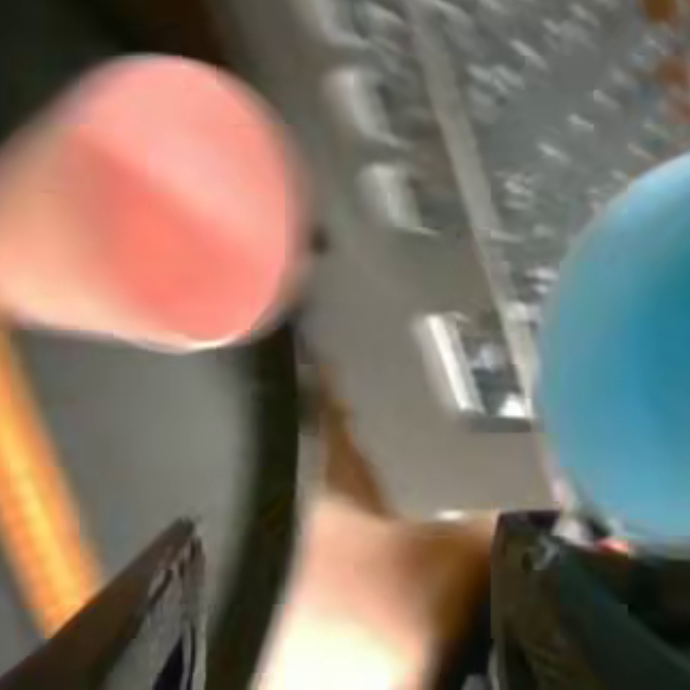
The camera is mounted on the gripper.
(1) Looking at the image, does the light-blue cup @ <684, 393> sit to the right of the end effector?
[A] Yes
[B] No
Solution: A
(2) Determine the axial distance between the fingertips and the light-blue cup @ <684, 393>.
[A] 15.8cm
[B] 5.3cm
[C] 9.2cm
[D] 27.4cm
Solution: B
